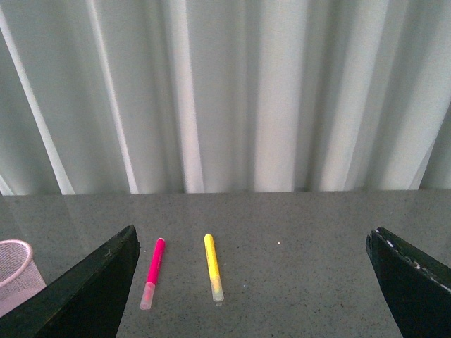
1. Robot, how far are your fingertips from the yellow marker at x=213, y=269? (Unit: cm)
37.0 centimetres
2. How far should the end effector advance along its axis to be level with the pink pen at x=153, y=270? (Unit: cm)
23.0 centimetres
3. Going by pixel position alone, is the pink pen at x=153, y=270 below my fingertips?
yes
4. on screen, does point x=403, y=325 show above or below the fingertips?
below
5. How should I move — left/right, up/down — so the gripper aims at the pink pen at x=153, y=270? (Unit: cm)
left by 12.3 centimetres and down by 28.9 centimetres
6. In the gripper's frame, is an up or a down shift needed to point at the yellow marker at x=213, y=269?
down
